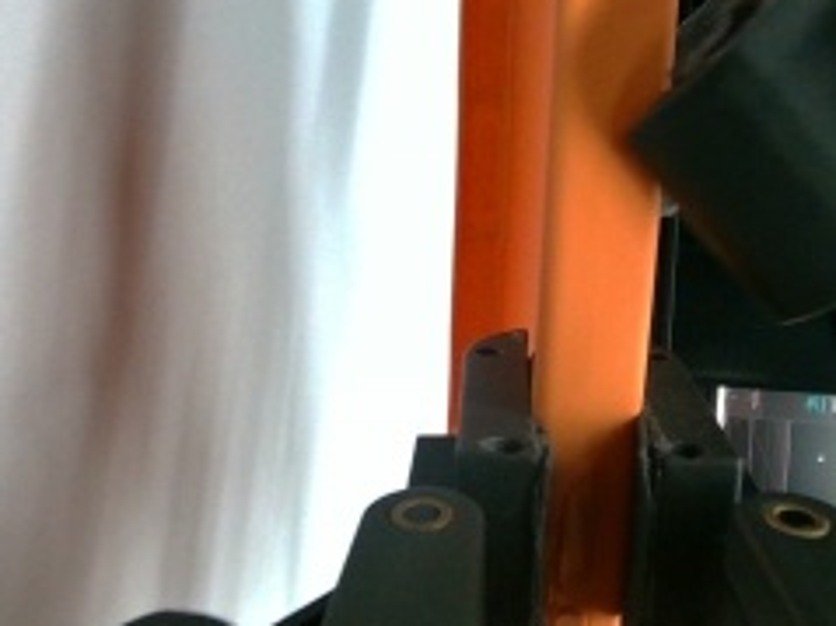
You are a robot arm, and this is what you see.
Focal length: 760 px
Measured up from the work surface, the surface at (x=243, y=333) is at 0.0 centimetres.
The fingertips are 7.4 centimetres off the work surface.
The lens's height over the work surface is 9.2 centimetres.
